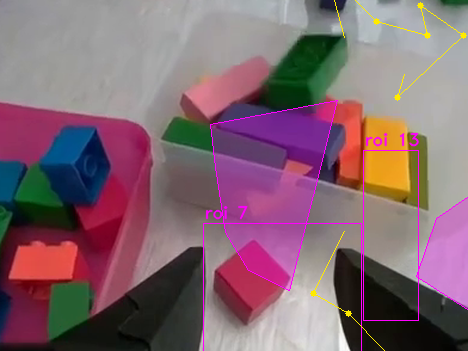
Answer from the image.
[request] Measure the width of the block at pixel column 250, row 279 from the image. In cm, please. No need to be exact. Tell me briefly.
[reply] It's about 4 centimeters across.
